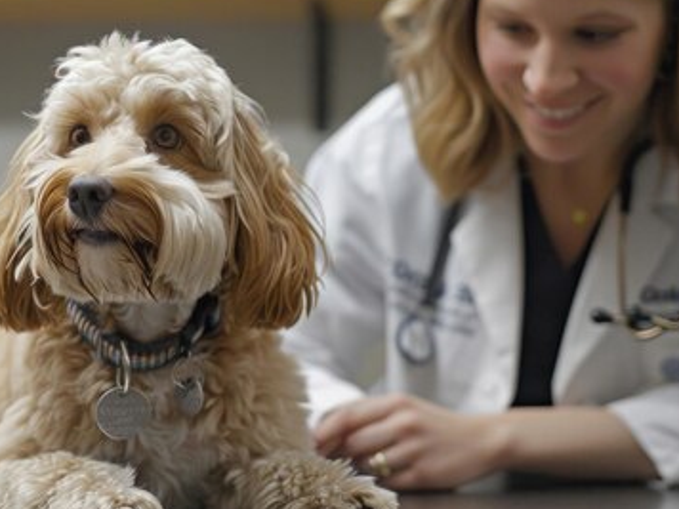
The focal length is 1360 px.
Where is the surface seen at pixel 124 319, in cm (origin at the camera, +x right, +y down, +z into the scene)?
(-17, 5, 106)

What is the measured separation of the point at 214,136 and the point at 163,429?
23 centimetres

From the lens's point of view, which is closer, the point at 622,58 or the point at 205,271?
the point at 205,271

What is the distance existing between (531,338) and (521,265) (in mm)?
89

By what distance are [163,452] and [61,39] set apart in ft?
6.57

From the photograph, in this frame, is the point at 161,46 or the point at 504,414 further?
the point at 504,414

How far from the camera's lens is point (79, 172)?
0.94 meters

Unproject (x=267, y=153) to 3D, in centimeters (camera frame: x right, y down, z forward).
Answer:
(-6, -8, 106)

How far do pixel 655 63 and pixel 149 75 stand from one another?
67 centimetres

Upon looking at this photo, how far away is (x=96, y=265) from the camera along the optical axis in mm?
955

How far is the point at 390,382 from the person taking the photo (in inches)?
67.1

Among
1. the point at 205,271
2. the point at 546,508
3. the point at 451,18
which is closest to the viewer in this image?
the point at 205,271

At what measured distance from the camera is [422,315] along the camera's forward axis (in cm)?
163

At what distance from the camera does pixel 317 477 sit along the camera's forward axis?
103 centimetres

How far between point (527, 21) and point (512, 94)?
3.8 inches

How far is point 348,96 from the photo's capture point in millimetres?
2897

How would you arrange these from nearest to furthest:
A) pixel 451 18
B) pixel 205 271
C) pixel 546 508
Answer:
pixel 205 271, pixel 546 508, pixel 451 18

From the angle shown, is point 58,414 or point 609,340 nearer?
point 58,414

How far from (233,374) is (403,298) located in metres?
0.57

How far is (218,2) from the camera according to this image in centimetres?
269

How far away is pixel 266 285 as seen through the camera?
102cm

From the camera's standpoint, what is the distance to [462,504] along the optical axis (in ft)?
4.15

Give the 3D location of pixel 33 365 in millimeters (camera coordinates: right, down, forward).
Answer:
(-241, 87, 1068)
